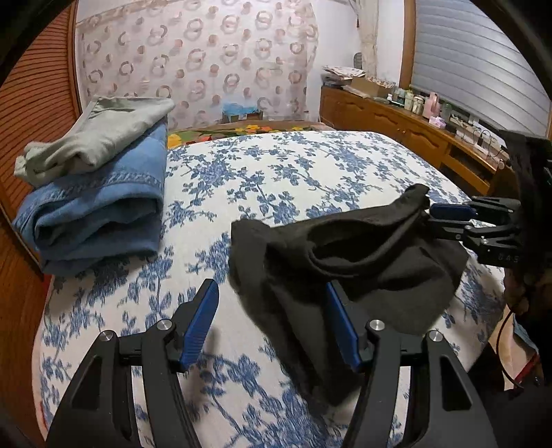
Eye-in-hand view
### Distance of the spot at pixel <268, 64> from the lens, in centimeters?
149.9

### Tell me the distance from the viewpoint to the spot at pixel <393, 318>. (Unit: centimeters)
12.7

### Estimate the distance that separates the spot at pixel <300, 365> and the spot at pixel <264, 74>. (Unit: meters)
2.115

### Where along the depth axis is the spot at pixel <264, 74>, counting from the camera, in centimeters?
156.2

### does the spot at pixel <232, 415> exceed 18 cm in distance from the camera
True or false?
false

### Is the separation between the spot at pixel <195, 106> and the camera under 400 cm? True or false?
true

